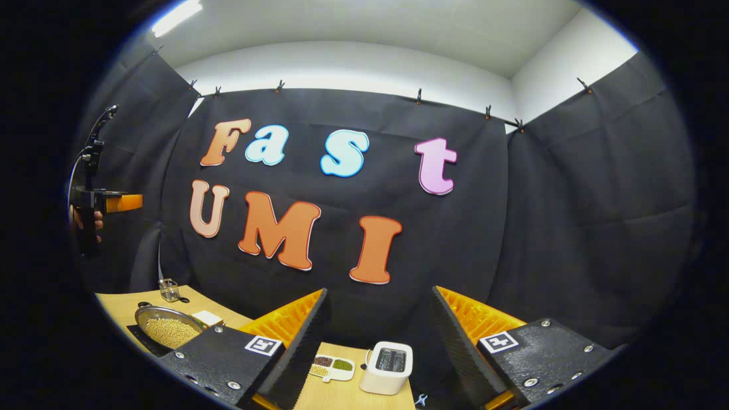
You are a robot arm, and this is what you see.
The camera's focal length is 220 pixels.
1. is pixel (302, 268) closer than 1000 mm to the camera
yes
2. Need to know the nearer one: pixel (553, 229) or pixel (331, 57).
pixel (553, 229)
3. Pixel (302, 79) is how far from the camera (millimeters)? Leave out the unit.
1675
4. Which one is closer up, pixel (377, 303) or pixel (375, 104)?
pixel (377, 303)
